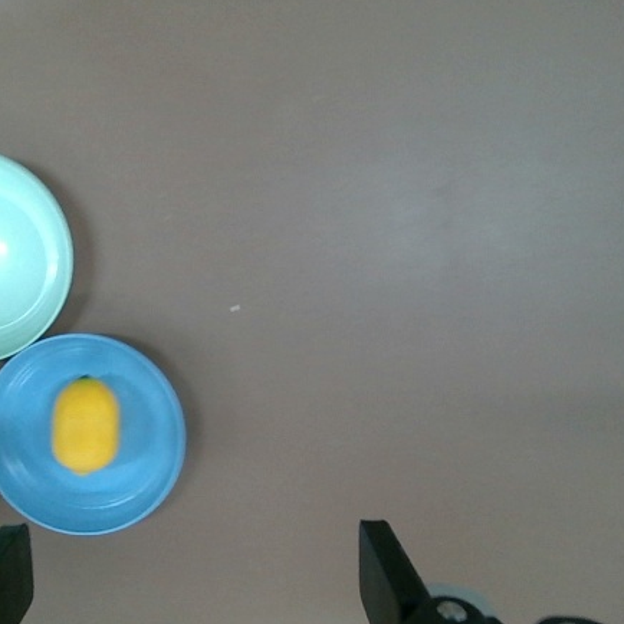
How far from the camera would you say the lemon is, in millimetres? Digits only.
492

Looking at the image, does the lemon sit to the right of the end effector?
no

